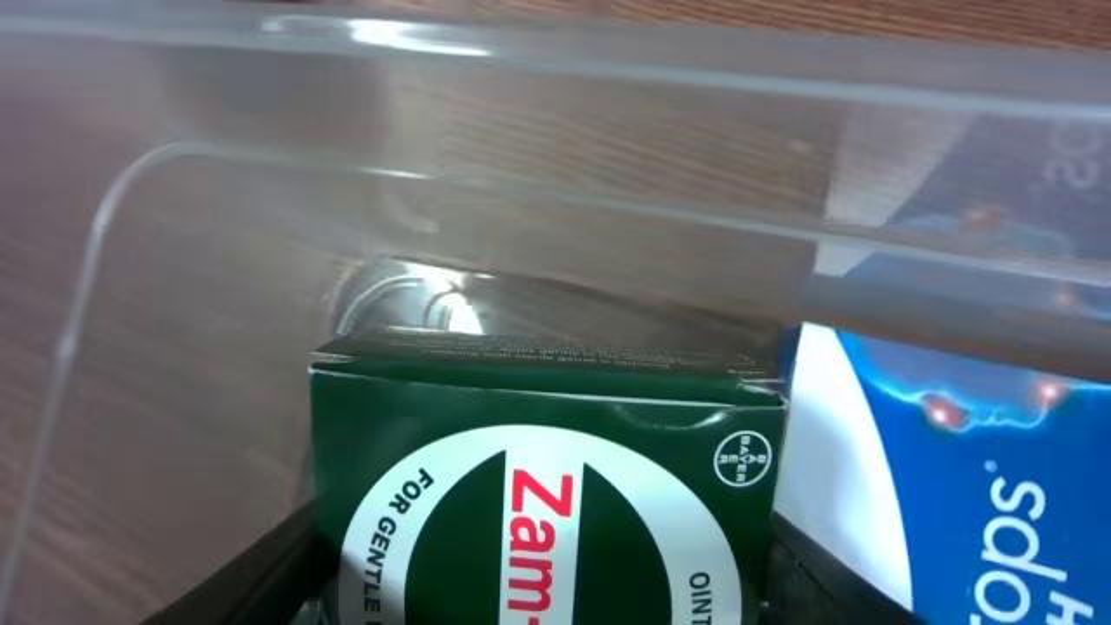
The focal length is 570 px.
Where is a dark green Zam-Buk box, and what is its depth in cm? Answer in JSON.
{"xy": [545, 471], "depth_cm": 7.0}
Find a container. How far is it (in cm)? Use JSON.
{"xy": [672, 167], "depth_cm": 14.9}
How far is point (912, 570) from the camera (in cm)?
9.5
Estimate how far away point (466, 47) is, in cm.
16.9
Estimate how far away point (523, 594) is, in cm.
7.3
